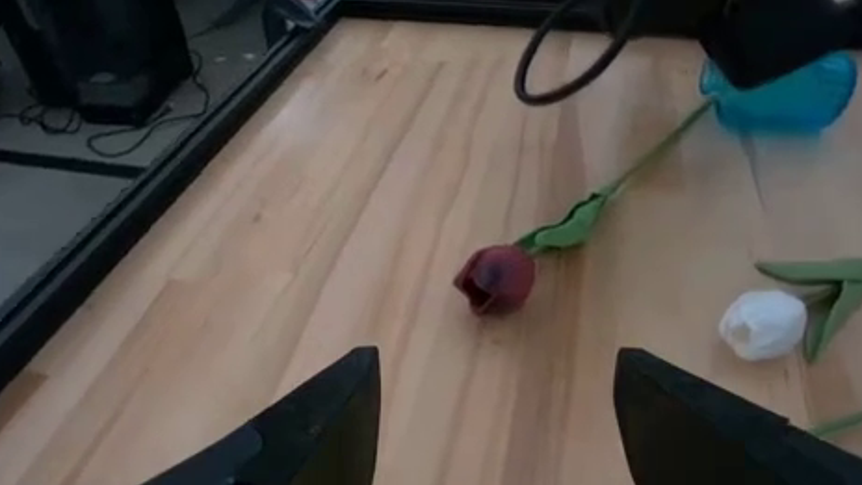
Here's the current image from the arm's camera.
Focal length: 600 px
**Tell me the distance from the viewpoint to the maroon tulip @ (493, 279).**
~0.306 m

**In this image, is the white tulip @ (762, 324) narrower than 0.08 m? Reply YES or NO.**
YES

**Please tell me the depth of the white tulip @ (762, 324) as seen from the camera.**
~0.279 m

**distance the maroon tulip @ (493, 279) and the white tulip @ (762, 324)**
~0.128 m

